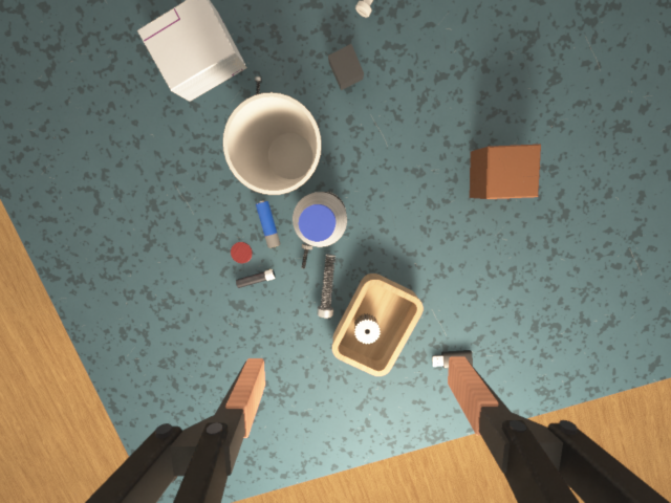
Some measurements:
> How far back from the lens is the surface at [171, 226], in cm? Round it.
40 cm
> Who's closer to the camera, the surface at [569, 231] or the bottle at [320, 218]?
The bottle at [320, 218]
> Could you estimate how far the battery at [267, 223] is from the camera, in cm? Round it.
38 cm
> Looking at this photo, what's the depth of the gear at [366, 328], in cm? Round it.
39 cm
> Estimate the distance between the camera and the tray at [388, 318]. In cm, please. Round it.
41 cm
